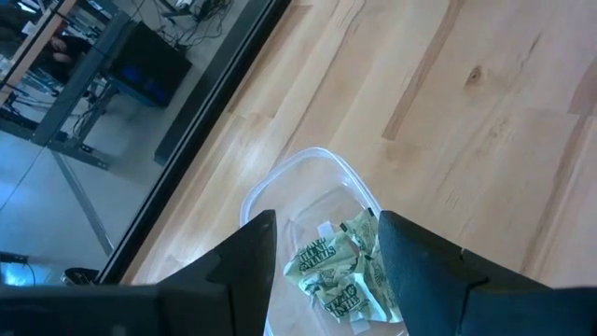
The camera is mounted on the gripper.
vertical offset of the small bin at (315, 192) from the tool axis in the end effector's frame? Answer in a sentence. In the gripper frame, the vertical correction needed to align with the small bin at (315, 192) is 4.9 cm down.
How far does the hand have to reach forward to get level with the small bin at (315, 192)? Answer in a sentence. The forward offset of the small bin at (315, 192) from the gripper's fingertips along the gripper's pointing direction is 13.7 cm.
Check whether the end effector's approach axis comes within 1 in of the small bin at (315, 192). No.
